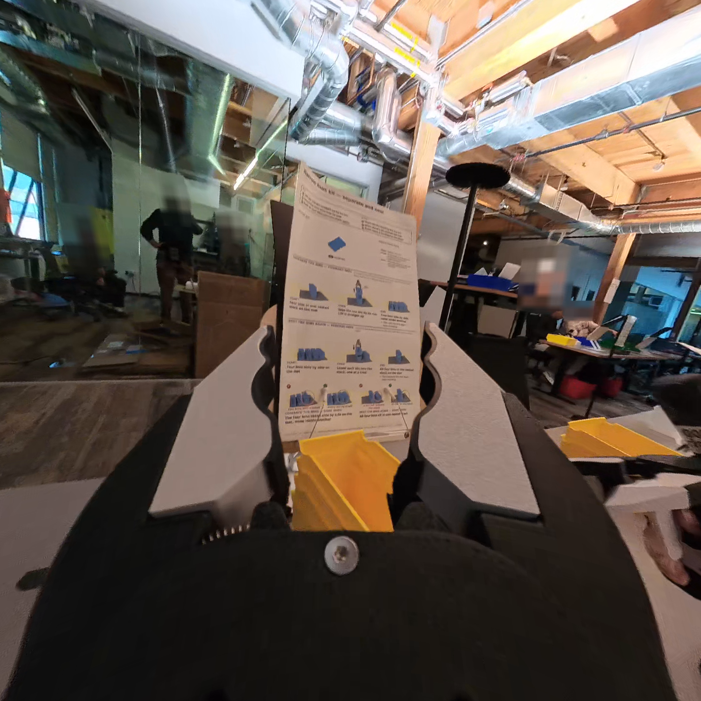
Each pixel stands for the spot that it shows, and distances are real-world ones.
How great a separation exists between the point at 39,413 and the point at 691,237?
8218 millimetres

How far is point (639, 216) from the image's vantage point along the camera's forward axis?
4942mm

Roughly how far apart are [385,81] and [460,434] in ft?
12.330

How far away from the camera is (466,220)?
200.9 centimetres

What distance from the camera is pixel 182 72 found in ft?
10.319

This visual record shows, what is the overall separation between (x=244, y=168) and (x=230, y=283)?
3.214m

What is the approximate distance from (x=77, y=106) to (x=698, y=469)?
6.964 m

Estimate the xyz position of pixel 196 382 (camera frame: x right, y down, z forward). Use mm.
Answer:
(-1357, 282, 2594)

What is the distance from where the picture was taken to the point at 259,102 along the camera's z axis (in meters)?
2.870

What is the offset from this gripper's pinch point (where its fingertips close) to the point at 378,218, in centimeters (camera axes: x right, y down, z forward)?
(5.5, -24.2, 42.0)

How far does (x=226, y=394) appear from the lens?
90mm

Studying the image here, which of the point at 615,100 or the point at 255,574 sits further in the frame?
the point at 615,100

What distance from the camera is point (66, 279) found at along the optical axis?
378.4cm

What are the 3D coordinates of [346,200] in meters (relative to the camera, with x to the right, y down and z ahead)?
(-0.008, -0.274, 0.536)

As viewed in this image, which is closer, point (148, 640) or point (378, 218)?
point (148, 640)

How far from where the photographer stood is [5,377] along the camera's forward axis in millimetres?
2153

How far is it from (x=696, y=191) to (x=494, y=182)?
5.211 meters

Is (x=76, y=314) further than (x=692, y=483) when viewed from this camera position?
Yes

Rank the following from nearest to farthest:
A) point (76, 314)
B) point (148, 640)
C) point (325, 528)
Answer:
point (148, 640)
point (325, 528)
point (76, 314)

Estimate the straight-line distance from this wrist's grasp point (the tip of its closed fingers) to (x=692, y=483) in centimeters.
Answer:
30.4

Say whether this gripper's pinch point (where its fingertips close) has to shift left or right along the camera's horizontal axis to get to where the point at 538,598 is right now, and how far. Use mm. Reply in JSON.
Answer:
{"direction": "right", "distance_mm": 29}

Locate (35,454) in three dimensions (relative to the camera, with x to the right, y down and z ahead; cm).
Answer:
(-158.1, 52.0, 147.7)

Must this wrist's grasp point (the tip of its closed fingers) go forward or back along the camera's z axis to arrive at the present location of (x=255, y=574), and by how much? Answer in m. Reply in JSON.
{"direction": "back", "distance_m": 0.105}

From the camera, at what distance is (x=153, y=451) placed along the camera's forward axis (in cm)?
7.3

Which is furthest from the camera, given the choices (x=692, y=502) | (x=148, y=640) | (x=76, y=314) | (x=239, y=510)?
(x=76, y=314)

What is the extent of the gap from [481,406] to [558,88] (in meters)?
3.304

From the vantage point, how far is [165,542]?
0.183 feet
